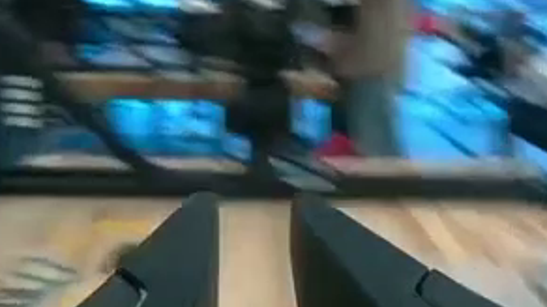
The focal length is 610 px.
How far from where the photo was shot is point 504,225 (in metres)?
0.717

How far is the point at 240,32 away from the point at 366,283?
0.517m

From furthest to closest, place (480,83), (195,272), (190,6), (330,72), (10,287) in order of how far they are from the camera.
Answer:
(480,83) → (330,72) → (190,6) → (10,287) → (195,272)

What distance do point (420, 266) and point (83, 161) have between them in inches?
33.15

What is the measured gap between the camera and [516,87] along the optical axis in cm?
158.0

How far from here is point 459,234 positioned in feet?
2.257

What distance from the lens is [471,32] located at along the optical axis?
13.746 feet

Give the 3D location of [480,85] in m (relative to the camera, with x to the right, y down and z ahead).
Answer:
(1.360, -0.461, 4.201)

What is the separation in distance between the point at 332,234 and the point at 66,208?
69.2 cm

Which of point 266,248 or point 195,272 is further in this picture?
point 266,248

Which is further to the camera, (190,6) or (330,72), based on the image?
(330,72)

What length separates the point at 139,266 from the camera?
7.5 centimetres

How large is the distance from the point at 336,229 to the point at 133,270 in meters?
0.031

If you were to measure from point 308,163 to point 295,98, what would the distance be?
0.355ft

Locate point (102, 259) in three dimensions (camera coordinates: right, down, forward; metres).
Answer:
(-0.171, 0.105, 0.598)

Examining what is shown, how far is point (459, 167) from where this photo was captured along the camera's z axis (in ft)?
2.903

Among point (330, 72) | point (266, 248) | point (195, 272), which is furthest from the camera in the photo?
point (330, 72)

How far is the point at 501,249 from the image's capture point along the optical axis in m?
0.652

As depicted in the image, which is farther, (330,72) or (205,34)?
(330,72)

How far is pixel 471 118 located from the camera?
13.789 feet

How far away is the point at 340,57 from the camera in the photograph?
1974 millimetres

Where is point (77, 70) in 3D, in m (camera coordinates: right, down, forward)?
(-0.633, -0.270, 1.909)

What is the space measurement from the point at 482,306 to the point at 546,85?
1458 mm
